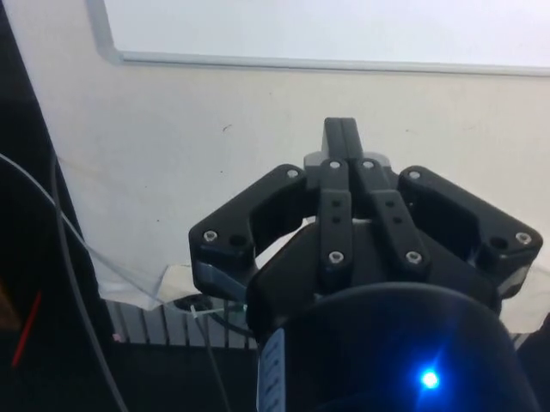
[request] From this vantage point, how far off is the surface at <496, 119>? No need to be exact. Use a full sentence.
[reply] The surface at <496, 119> is at a depth of 62 cm.
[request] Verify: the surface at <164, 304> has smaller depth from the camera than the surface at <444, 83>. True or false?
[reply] False.
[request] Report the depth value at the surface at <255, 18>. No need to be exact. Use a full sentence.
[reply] From where the picture was taken, the surface at <255, 18> is about 53 cm away.
